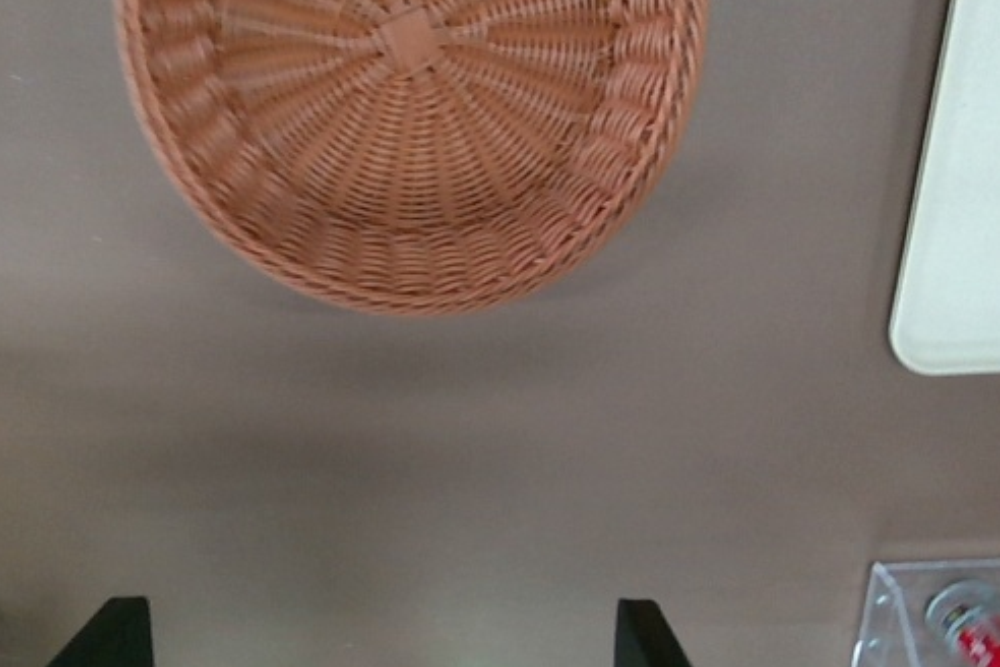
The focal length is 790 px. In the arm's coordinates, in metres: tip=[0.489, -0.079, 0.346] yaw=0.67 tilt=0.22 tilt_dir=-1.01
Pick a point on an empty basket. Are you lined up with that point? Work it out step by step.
Empty basket: pixel (403, 66)
Going straight down, the gripper lands at: (437, 238)
Error right in the picture: about -0.018 m
Error up in the picture: about 0.097 m
Picture right, in the arm's axes = (cos(yaw), sin(yaw)) = (cos(0.67), sin(0.67)) = (0.784, 0.621)
Picture up, in the arm's axes = (-sin(yaw), cos(yaw)) = (-0.621, 0.784)
Move = error right * picture right + error up * picture up = -0.018 * (0.784, 0.621) + 0.097 * (-0.621, 0.784) = (-0.074, 0.065) m
Target = tip + move = (0.489, -0.079) + (-0.074, 0.065) = (0.415, -0.014) m
Length of the move = sqrt((-0.074)^2 + 0.065^2) = 0.098 m
Lined up (within 0.02 m)? 0.098 >= 0.02, so no
